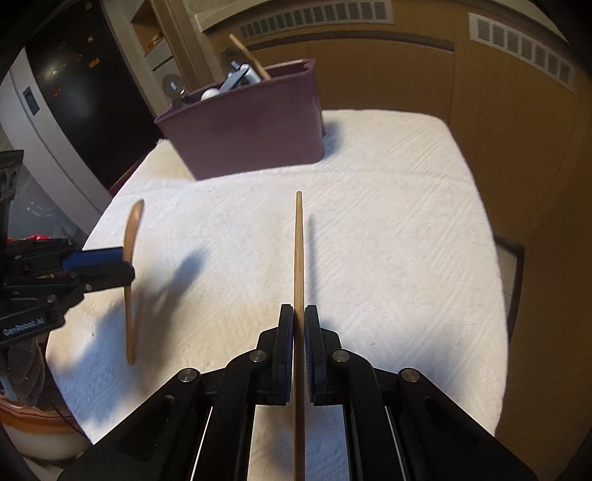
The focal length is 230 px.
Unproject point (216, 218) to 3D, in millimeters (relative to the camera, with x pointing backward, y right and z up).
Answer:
(-228, -85, 34)

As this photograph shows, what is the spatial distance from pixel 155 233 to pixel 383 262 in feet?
0.838

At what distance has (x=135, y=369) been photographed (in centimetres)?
15.0

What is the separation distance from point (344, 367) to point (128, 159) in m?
2.579

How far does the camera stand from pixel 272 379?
0.233 ft

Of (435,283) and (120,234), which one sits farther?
(120,234)

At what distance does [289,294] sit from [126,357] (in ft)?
0.579

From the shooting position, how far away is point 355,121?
27.9 centimetres

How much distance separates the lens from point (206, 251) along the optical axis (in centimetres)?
20.6

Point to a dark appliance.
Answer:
(74, 93)

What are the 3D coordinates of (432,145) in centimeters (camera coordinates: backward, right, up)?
(-22.3, 16.7, 12.9)

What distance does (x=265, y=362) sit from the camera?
76mm

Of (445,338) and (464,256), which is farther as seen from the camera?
(464,256)

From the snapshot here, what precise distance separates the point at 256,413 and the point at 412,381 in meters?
0.108

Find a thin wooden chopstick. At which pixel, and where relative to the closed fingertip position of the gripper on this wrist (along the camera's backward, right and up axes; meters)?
(299, 244), offset (-0.027, 0.000, 0.041)

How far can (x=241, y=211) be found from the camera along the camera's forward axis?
0.224m

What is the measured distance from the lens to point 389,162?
21.8 centimetres

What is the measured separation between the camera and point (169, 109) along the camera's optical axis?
21.6 cm

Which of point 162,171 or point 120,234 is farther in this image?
point 162,171

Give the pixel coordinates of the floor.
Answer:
[507, 274]
